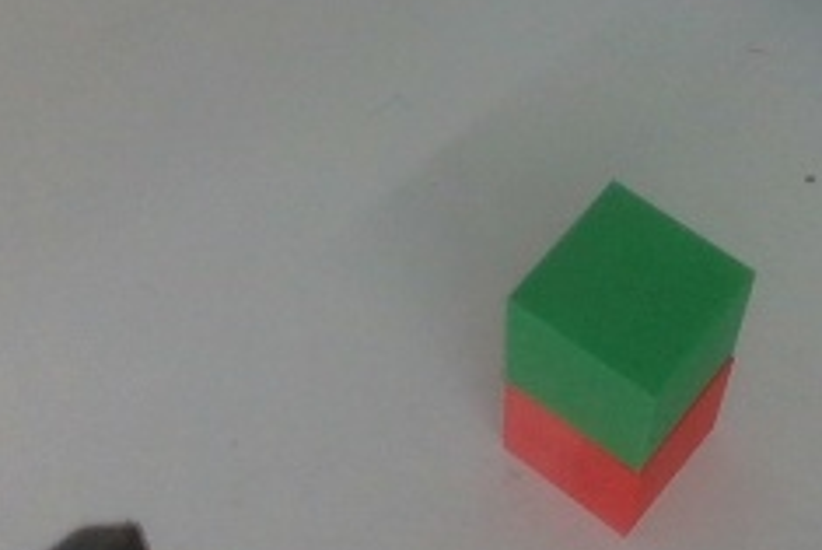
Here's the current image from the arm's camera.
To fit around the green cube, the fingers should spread 0.057 metres.
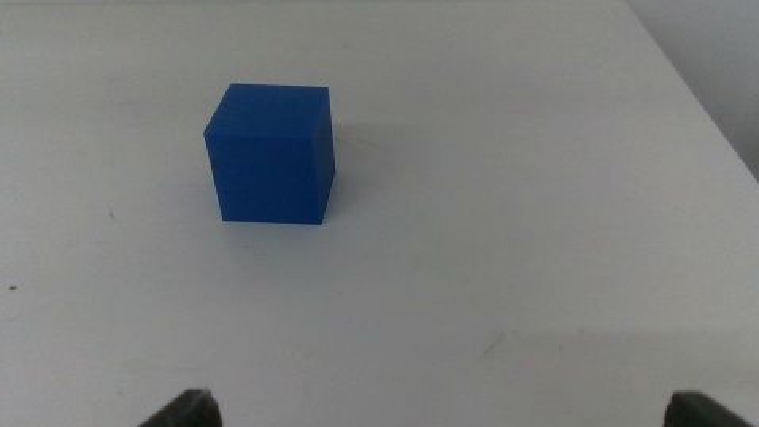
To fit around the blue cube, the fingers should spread 0.065 metres.
